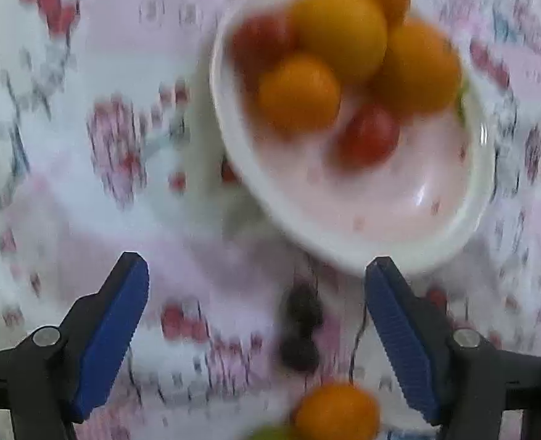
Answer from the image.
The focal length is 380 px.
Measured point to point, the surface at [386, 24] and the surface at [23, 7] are 0.209 metres apart.
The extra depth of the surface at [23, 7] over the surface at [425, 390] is 0.069 metres.
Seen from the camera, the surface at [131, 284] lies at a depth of 0.104 metres.
